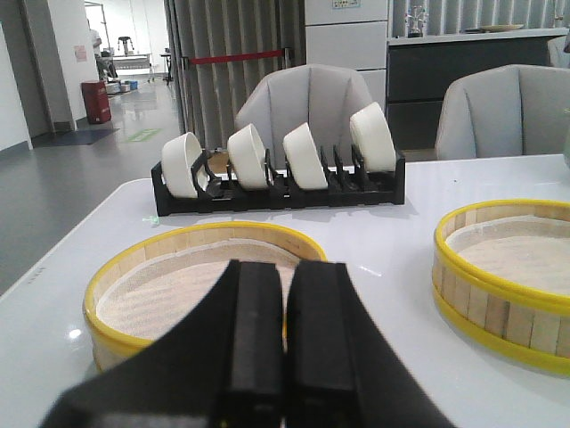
The point at (227,236) vs the point at (222,335), which is nearer the lens?
Answer:
the point at (222,335)
Do you have the steamer basket in sight? Write 1 for yes and 0 for no.
Answer:
1
